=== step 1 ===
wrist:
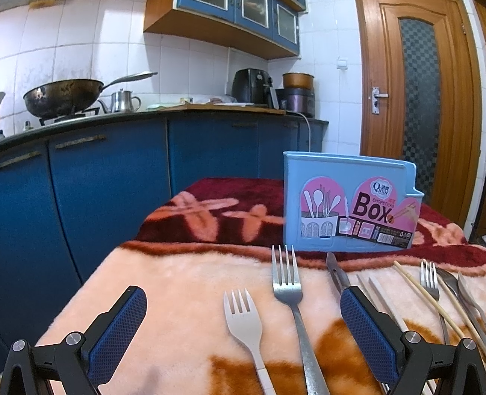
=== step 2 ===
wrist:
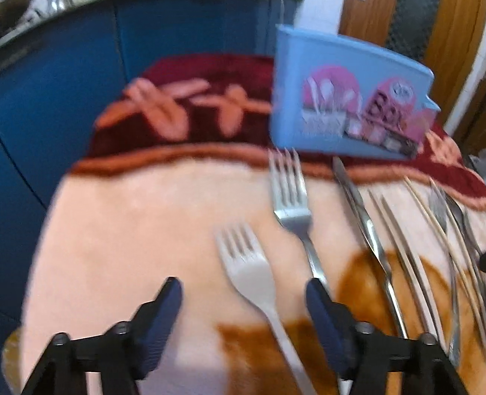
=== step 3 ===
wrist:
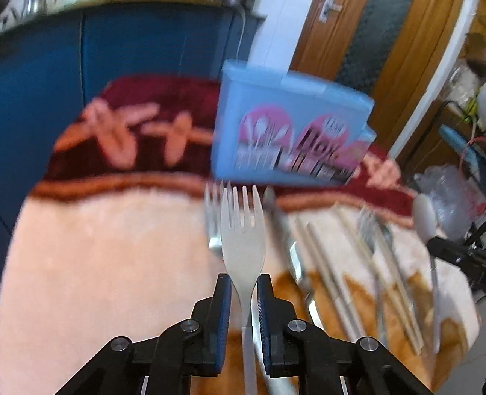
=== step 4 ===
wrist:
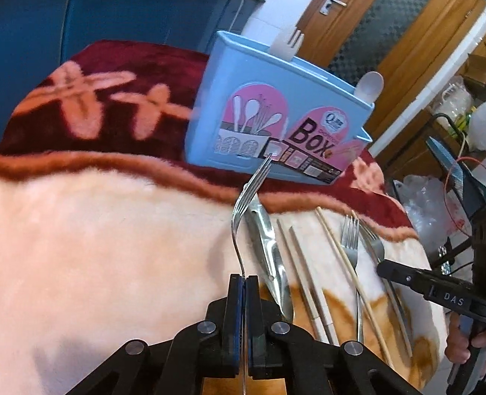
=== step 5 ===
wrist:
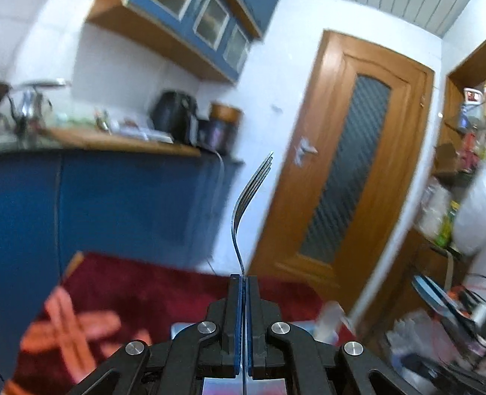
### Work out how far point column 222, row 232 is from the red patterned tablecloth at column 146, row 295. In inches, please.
Approximately 54.0 inches.

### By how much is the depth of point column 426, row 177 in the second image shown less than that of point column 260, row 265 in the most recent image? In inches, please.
52.8 inches.

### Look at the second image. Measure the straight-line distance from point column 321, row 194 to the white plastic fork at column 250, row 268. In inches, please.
Approximately 3.3 inches.

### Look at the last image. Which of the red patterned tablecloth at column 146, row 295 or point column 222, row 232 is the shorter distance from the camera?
The red patterned tablecloth at column 146, row 295.

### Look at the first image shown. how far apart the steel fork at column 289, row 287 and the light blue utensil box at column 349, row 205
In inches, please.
Approximately 4.6 inches.

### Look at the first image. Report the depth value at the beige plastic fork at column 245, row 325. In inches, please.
Approximately 6.1 inches.

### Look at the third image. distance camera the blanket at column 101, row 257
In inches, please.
Approximately 6.0 inches.

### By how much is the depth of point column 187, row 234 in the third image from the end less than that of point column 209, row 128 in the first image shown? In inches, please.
25.1 inches.

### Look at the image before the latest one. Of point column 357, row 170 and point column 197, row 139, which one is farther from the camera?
Point column 357, row 170.

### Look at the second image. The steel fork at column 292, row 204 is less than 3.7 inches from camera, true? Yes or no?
No.

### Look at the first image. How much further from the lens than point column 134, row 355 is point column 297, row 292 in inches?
Approximately 2.6 inches.

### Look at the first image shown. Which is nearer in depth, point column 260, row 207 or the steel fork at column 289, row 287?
The steel fork at column 289, row 287.

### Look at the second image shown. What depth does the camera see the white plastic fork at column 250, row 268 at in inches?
Approximately 5.4 inches.

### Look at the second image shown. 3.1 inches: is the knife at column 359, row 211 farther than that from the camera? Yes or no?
Yes.

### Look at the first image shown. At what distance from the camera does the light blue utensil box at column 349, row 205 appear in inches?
Approximately 9.5 inches.

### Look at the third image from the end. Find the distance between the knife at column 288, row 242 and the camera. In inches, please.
Approximately 7.8 inches.

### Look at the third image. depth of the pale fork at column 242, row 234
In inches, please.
Approximately 5.2 inches.

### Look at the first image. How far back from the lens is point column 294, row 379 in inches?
Approximately 4.3 inches.

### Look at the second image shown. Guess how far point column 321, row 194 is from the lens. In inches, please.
Approximately 7.0 inches.

